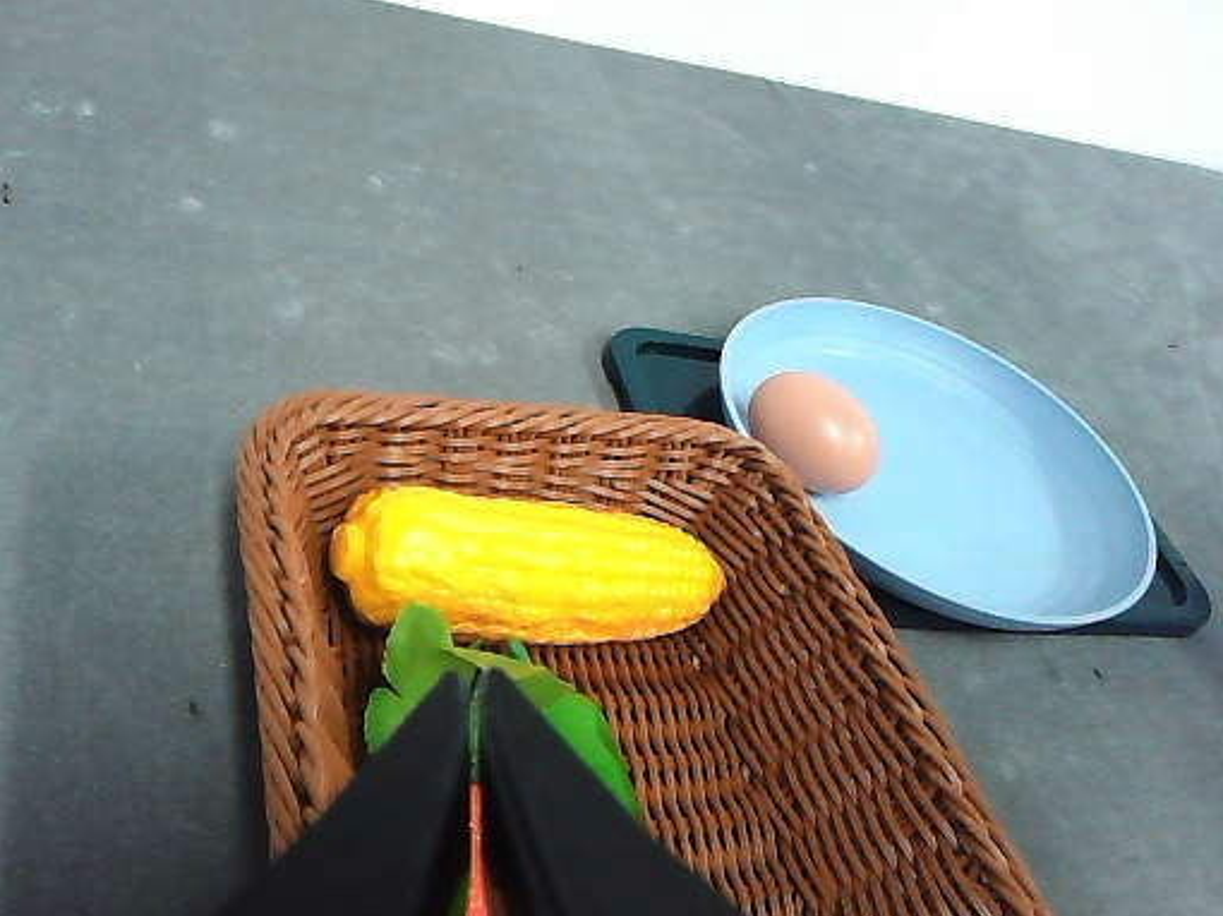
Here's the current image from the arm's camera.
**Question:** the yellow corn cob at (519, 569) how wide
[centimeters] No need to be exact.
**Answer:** Around 4 centimeters

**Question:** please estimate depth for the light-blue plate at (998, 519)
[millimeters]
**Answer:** Around 511 millimeters

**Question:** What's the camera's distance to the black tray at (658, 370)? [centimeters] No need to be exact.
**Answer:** Around 52 centimeters

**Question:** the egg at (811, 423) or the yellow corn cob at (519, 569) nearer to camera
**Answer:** The yellow corn cob

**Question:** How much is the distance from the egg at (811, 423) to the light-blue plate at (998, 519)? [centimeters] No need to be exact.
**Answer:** Around 12 centimeters

